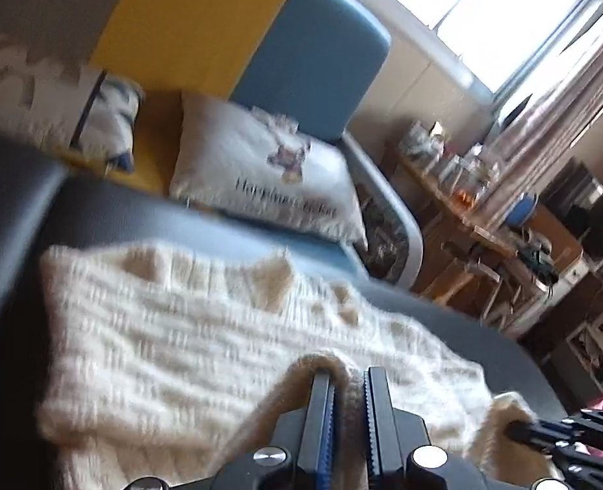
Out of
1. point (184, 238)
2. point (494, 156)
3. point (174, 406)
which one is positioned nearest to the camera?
point (174, 406)

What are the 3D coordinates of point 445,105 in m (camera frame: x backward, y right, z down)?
(-1.570, 0.600, -0.608)

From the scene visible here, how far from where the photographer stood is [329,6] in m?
0.95

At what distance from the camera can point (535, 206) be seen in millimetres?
1984

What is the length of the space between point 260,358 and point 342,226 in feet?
2.47

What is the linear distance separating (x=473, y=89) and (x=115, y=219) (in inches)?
65.98

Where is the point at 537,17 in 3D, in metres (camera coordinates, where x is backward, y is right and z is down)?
(-1.428, 1.060, -1.110)

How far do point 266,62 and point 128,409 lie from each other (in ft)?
3.13

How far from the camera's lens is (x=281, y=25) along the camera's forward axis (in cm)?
92.6

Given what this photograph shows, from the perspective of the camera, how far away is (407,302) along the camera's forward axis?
0.59m

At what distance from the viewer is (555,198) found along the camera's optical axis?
2.20m

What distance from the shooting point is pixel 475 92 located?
1587 millimetres

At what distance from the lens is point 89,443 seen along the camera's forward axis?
0.16m

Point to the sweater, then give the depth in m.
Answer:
(204, 344), 0.262 m

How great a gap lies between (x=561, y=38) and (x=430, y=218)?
1185 millimetres

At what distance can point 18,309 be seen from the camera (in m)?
0.23

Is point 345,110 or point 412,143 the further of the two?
point 412,143
